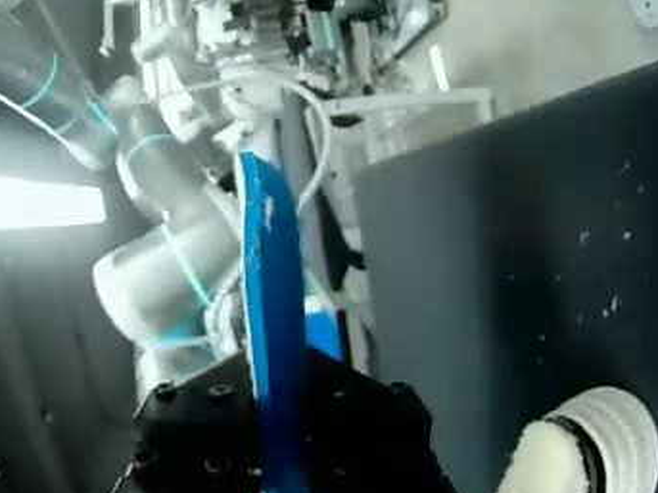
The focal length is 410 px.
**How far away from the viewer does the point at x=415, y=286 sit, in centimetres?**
47.9 centimetres

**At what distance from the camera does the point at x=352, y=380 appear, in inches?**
3.8 inches

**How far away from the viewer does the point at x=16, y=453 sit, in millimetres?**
2184 millimetres

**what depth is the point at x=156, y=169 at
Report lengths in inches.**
17.0 inches

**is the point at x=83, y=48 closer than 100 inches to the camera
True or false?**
False

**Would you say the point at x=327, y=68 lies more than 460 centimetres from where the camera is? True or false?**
False

